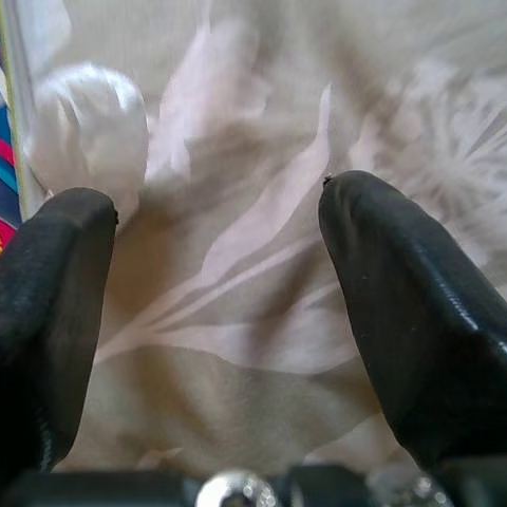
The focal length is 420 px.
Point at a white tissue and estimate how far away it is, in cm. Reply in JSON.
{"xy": [87, 142], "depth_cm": 11.6}
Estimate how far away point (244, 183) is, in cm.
12.0
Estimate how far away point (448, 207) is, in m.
0.107
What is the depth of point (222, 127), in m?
0.123
